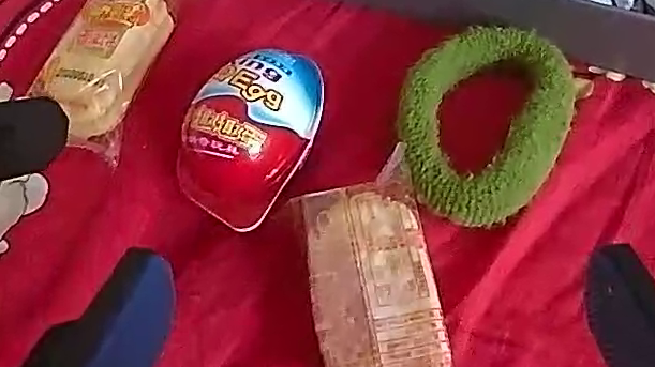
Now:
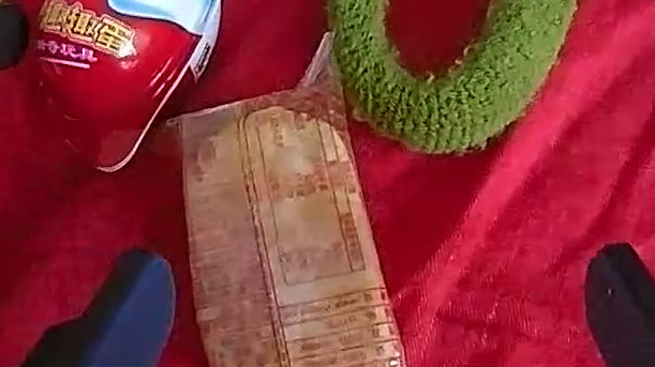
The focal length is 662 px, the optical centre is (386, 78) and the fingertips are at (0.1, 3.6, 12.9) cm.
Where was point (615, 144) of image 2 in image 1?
[593, 224]
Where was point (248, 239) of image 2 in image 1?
[352, 277]
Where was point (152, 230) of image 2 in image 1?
[272, 272]
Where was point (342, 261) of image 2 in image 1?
[414, 292]
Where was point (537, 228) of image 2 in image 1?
[538, 279]
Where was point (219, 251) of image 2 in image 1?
[331, 285]
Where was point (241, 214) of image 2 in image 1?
[347, 261]
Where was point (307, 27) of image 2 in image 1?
[381, 137]
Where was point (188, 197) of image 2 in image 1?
[309, 249]
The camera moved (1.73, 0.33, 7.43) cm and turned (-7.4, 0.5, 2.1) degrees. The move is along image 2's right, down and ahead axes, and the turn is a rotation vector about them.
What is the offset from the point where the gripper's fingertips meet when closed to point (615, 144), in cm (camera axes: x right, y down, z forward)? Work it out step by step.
Match in image 1: (593, 224)
Lens distortion: too large to triangulate
Depth by eye ≈ 15.5 cm
Right of the camera ≈ 5.6 cm
Down from the camera ≈ 1.6 cm
Offset = (right, down, depth) − fingertips = (5.6, 1.6, 15.5) − (0.1, 3.6, 12.9) = (5.5, -2.0, 2.6) cm
Would the fingertips close on that exact spot? no
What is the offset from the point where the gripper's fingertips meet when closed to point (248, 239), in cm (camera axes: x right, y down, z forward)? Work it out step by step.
Match in image 1: (352, 277)
Lens distortion: small
Without the rotation = (352, 277) rotated by (7.4, -0.5, -2.1) degrees = (353, 188)
Parallax in x = 353 − 248 = 105 px
Pixels from centre = 353 − 386 = -33 px
Depth = (focal length × move right − pixels from centre × move ahead) ÷ parallax = (662 × 1.73 − (-33) × 7.43) ÷ 105 = (1145.26 − (-245.19)) ÷ 105 = 1390.45 ÷ 105 = 13.2 cm
Right of the camera = (x − centre x) × depth ÷ focal length = (248 − 386) × 13.2 ÷ 662 = -2.8 cm
Down from the camera = (y − centre y) × depth ÷ focal length = (239 − 78) × 13.2 ÷ 662 = 3.2 cm
Offset = (right, down, depth) − fingertips = (-2.8, 3.2, 13.2) − (0.1, 3.6, 12.9) = (-2.9, -0.4, 0.3) cm
Would the fingertips close on that exact spot? maybe
